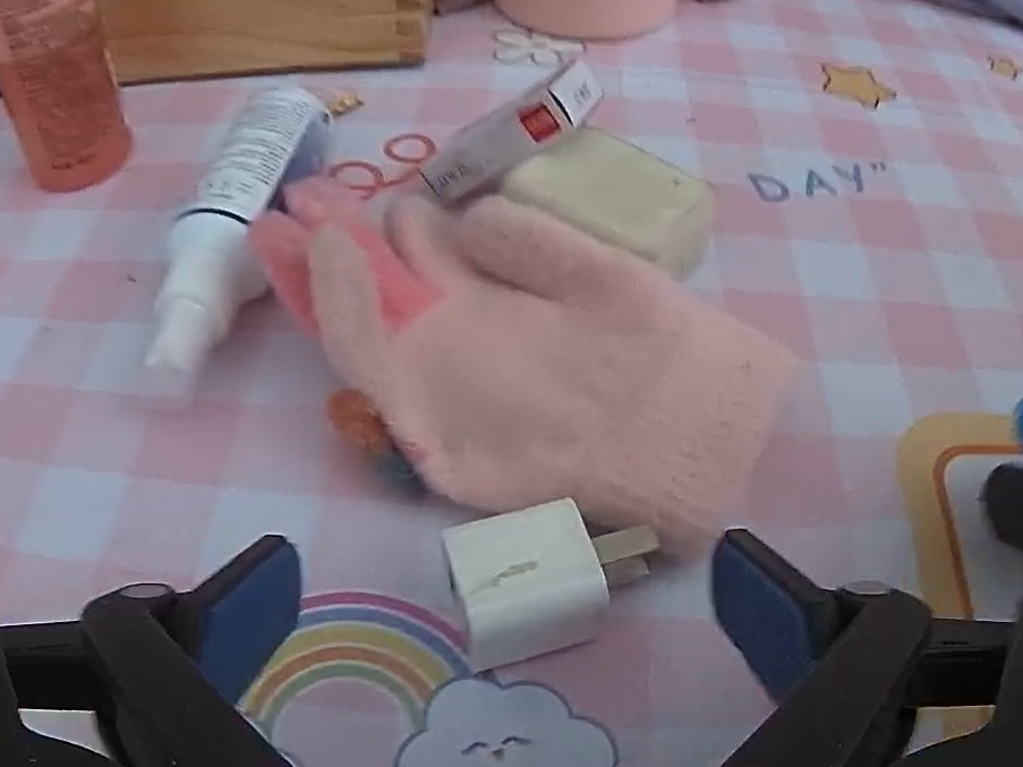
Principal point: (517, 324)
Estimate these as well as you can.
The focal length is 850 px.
Camera-frame coordinates of the white tube (x forward, y right, z up), in m? [0.224, -0.076, 0.038]
What are the camera-frame x, y, z coordinates of the pink glove, in m? The axes are x forward, y right, z up. [0.208, 0.004, -0.003]
Output the position of the pink spray bottle relative to the camera: x, y, z in m, axes x forward, y right, z up. [0.231, -0.153, 0.107]
What is the position of the white plug adapter in m, measured from the camera along the axes x forward, y right, z up? [0.160, 0.003, -0.046]
